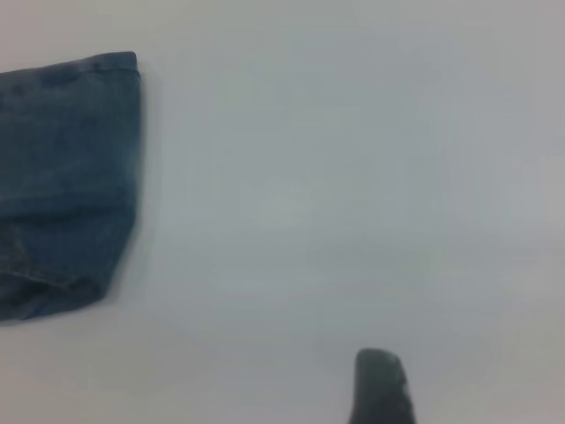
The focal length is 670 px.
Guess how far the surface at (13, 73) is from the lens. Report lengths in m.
Around 0.57 m.
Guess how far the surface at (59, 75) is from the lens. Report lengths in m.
Around 0.56 m.
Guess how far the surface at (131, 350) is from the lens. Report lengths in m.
Around 0.44 m.
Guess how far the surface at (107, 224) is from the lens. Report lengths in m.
Around 0.49 m.
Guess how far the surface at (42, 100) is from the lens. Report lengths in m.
Around 0.56 m.
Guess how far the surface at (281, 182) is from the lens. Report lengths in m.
Around 0.50 m.
